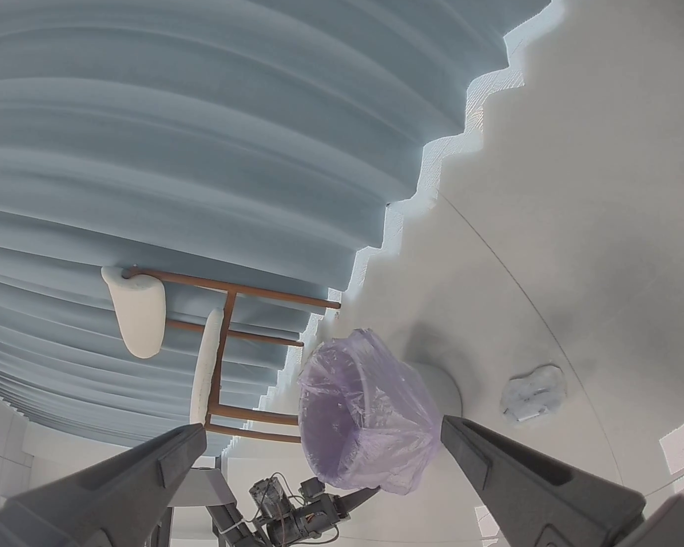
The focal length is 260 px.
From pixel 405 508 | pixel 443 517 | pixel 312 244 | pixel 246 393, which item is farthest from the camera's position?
pixel 246 393

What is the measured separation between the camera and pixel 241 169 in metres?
0.569

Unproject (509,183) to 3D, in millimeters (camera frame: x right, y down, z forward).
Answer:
(317, -176, 433)

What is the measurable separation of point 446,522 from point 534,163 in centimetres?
66.9

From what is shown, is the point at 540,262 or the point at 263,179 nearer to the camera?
the point at 540,262

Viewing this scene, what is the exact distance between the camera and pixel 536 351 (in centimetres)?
32.4

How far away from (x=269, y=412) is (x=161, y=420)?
1.589m

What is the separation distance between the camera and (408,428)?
0.877 ft

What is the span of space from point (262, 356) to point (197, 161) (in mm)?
891

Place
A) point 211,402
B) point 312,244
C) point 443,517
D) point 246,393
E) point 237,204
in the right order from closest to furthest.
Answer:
1. point 443,517
2. point 211,402
3. point 237,204
4. point 312,244
5. point 246,393

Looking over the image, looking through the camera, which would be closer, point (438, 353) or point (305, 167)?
point (438, 353)

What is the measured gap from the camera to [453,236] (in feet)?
1.765

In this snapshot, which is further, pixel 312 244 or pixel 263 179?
pixel 312 244

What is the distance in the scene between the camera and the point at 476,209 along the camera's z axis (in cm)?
49.6

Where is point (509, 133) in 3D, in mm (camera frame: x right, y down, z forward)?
(340, -290, 443)

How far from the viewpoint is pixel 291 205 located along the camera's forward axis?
2.006 ft

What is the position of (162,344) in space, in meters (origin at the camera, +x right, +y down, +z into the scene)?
(-0.748, 0.280, 0.899)

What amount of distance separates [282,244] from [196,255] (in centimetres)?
26.8

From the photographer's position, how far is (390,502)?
453 millimetres

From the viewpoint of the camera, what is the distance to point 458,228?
1.741 feet

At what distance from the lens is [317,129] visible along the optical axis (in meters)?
0.512

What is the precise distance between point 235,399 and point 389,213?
1351 millimetres

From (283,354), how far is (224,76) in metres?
1.087
